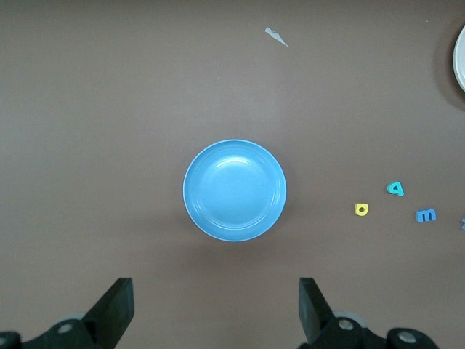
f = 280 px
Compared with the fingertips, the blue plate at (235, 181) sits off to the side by 0.01 m right.
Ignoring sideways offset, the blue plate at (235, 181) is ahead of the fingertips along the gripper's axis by 0.39 m.
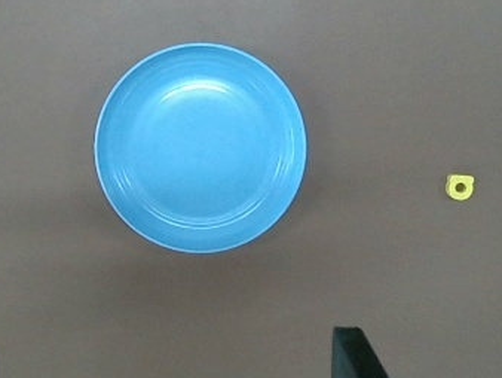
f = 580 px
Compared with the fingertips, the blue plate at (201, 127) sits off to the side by 0.01 m right.
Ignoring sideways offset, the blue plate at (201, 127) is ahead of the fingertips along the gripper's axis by 0.39 m.
